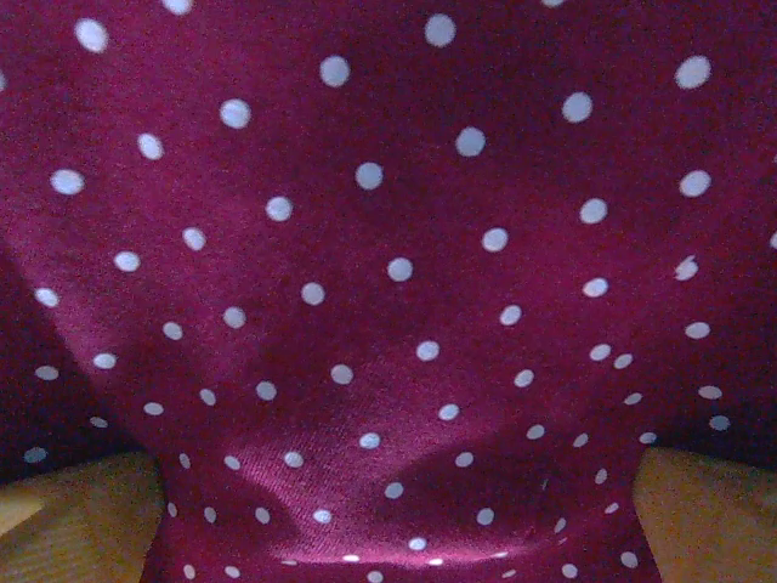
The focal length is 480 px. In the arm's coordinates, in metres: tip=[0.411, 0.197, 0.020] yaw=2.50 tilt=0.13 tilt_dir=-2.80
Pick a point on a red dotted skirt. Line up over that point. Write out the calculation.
Red dotted skirt: pixel (389, 267)
Going straight down, the gripper lands at: (397, 472)
Gap right in the image: about -0.002 m
Gap up in the image: about 0.044 m
Image right, in the arm's axes = (cos(yaw), sin(yaw)) = (cos(2.50), sin(2.50)) = (-0.801, 0.598)
Image up, in the arm's axes = (-sin(yaw), cos(yaw)) = (-0.598, -0.801)
Move = gap right * image right + gap up * image up = -0.002 * (-0.801, 0.598) + 0.044 * (-0.598, -0.801) = (-0.025, -0.036) m
Goal = tip + move = (0.411, 0.197) + (-0.025, -0.036) = (0.386, 0.161) m
Distance to move = sqrt((-0.025)^2 + (-0.036)^2) = 0.044 m
Lined up already (within 0.02 m)? 0.044 >= 0.02, so no
